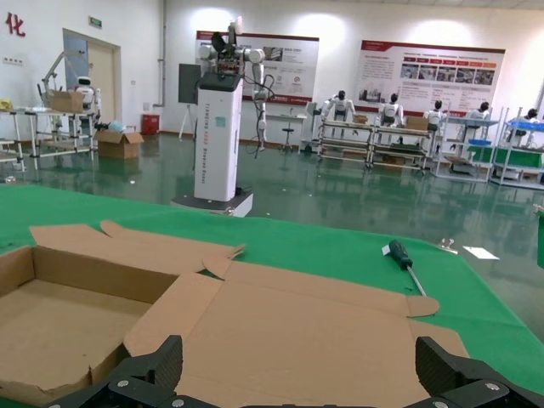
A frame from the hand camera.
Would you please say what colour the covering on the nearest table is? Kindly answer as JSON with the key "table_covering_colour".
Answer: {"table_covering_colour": "green"}
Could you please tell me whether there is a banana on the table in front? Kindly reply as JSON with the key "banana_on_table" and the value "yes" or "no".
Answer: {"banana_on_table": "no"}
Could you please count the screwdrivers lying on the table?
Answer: There is one screwdriver on the table.
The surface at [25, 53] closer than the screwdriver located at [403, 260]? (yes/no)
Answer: No.
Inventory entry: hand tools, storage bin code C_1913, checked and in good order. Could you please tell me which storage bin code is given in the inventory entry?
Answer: The storage bin code given is C_1913.
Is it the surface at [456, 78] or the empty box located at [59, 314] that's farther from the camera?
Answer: The surface at [456, 78].
